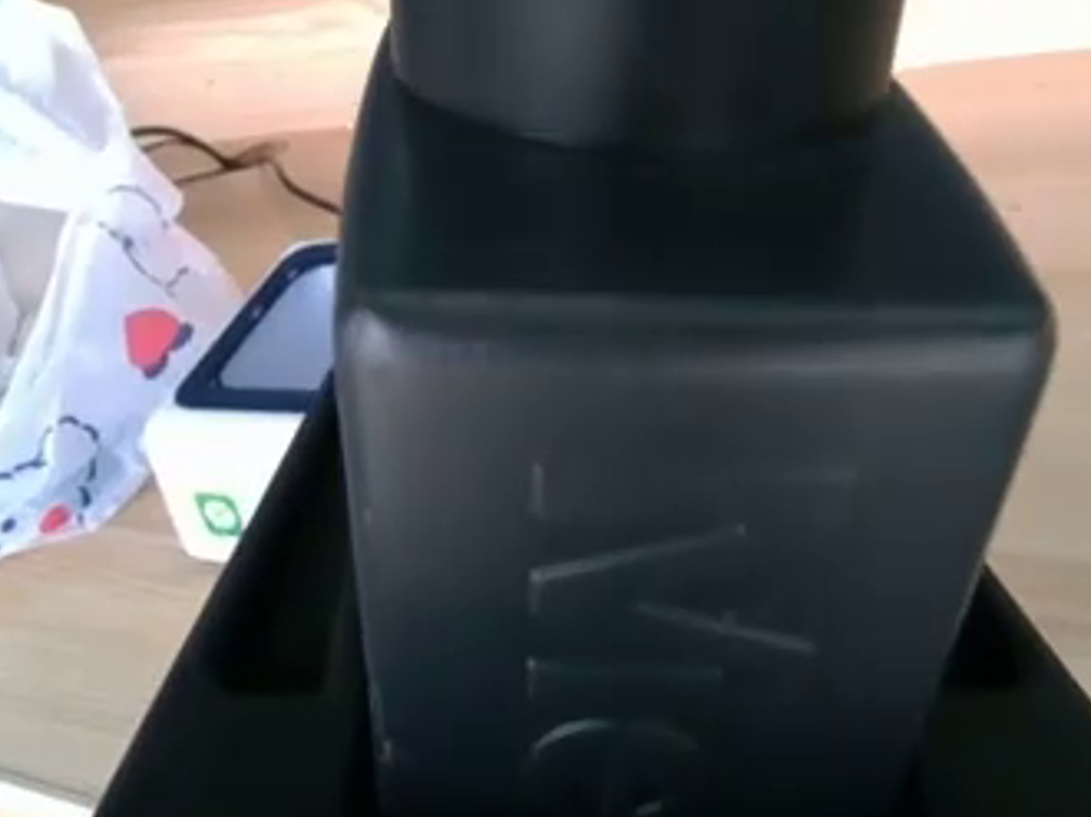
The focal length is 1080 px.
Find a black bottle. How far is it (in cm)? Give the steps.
Pixel: (692, 309)
Edges: (338, 345), (1049, 345)
Size in pixels = 1049 − 338 = 711 px
True size ≈ 3.6 cm
Depth = focal length × true size ÷ size in pixels = 1080 × 3.6 ÷ 711 = 5.5 cm
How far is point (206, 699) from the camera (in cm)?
8.0
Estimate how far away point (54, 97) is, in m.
0.53
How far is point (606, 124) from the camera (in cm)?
6.3
